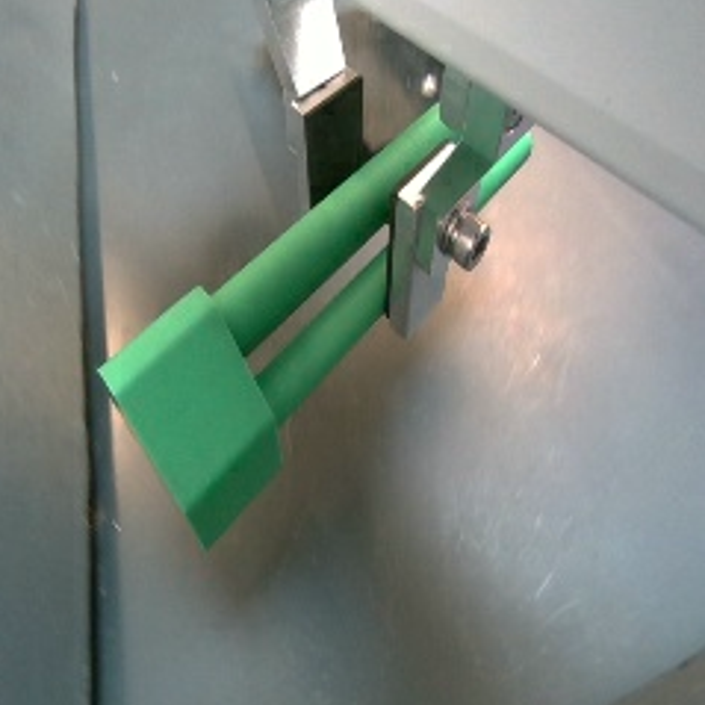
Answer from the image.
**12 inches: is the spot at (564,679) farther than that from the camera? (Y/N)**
N

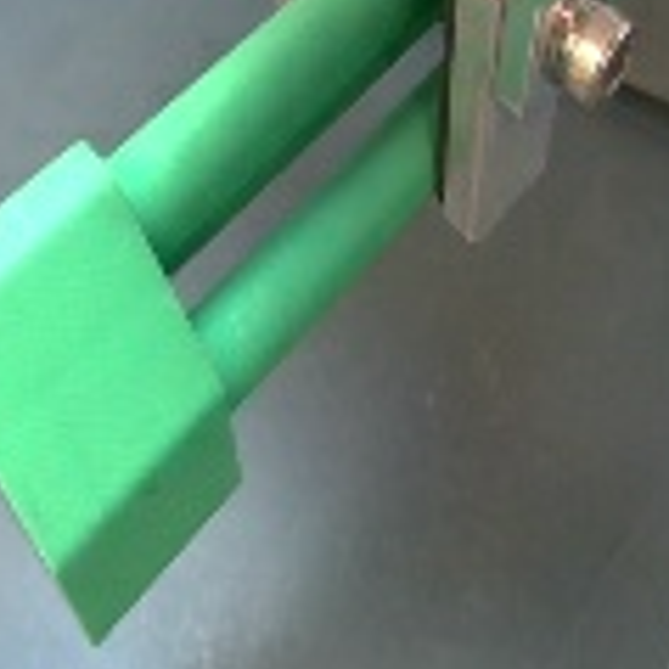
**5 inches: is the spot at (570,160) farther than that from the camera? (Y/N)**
Y

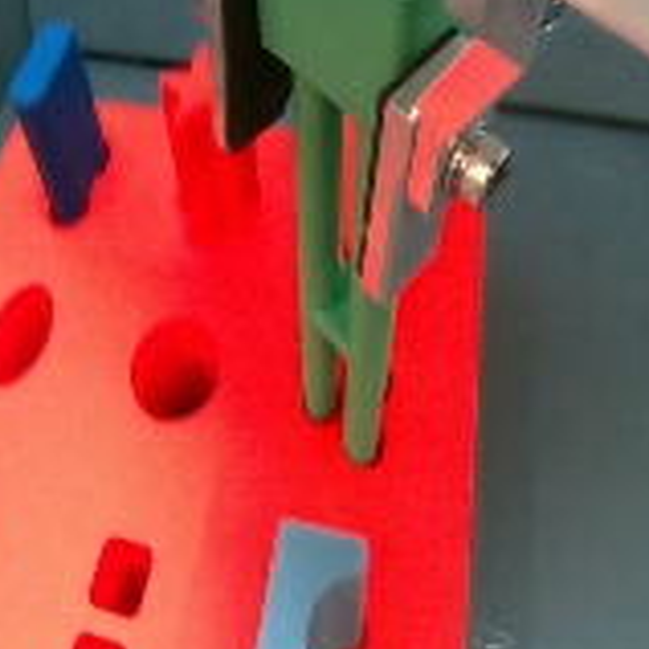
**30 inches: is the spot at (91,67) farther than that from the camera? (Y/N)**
N

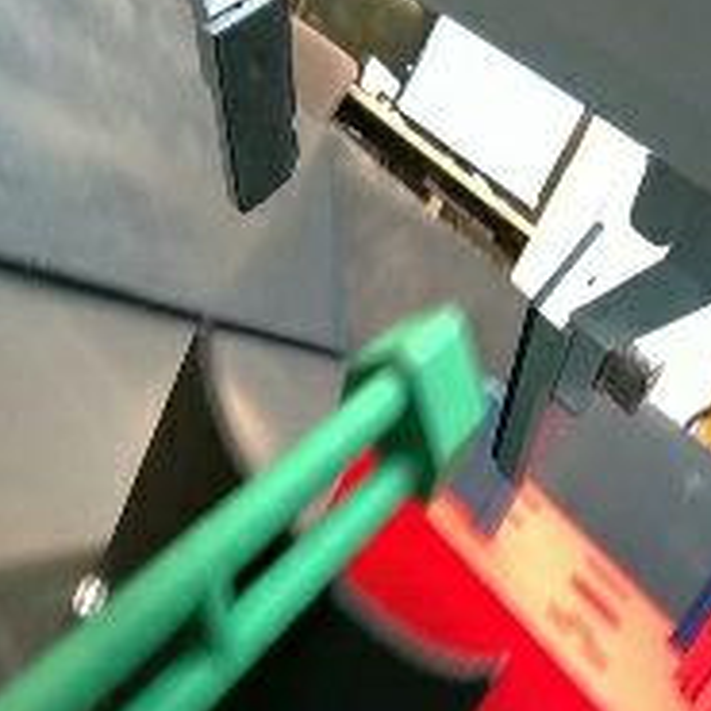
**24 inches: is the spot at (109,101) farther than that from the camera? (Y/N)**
N

